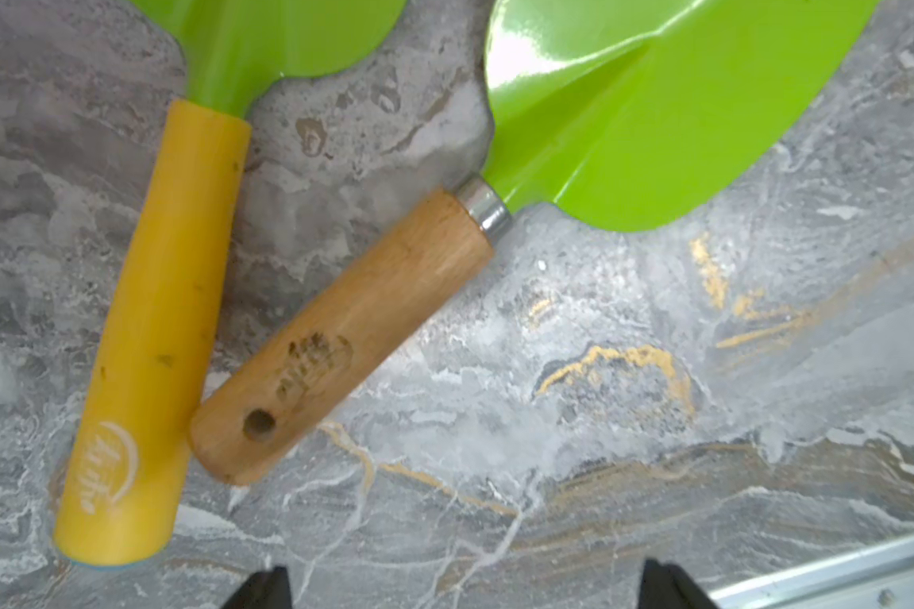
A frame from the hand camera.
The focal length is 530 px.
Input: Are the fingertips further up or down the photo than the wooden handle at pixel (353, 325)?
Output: Down
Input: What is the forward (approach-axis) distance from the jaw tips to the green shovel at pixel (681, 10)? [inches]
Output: 2.8
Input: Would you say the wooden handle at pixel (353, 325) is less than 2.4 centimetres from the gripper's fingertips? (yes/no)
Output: No
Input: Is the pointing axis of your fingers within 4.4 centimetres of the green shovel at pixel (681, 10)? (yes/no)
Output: No
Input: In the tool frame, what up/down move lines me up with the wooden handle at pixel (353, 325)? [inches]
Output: 1.1 up
